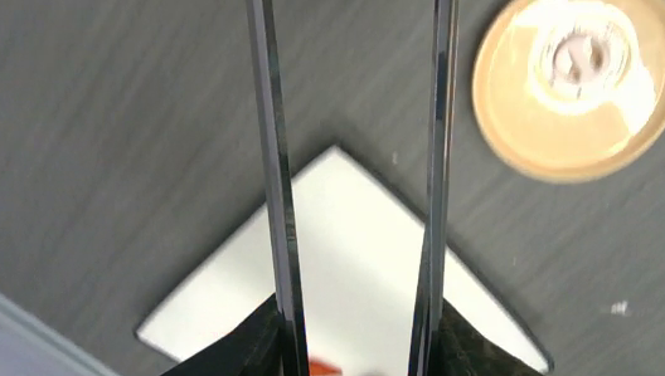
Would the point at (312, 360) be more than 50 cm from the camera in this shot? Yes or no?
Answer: no
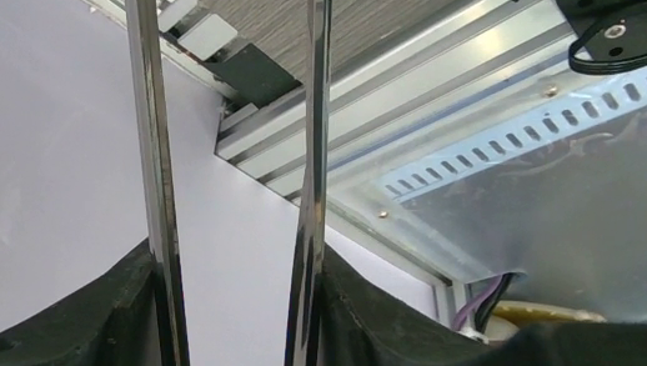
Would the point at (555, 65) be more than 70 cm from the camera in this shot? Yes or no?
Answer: no
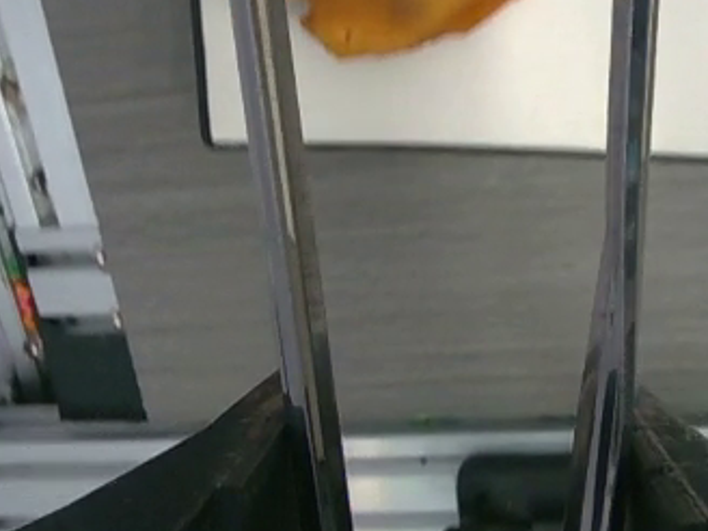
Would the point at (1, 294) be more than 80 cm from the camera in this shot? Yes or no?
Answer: no
